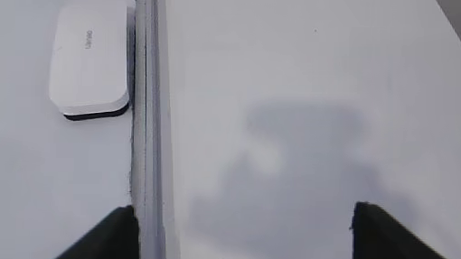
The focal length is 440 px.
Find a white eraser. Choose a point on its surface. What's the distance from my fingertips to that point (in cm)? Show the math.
Where the fingertips would meet: at (244, 233), depth ≈ 12.1 cm
White eraser: at (89, 67), depth ≈ 37.4 cm
Forward = object depth − fingertip depth = 37.4 − 12.1 = 25.3 cm
Right of the fingertips ≈ -13.3 cm
Down from the fingertips ≈ -8.7 cm
Total distance = √(forward² + right² + down²) = √(25.3² + (-13.3)² + (-8.7)²) = 29.9 cm
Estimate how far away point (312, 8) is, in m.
0.48
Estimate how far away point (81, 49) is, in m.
0.39
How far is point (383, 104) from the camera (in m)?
0.40
